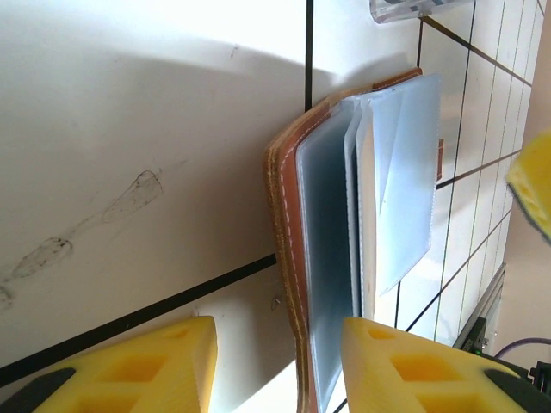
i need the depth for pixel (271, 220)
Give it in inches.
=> Approximately 4.5 in.
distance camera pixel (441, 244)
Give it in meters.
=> Approximately 0.277 m.
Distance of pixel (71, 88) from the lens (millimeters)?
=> Approximately 64 mm.
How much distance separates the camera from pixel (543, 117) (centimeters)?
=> Approximately 56.2 cm.
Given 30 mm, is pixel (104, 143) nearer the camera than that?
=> No.
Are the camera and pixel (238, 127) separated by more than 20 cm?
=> No.
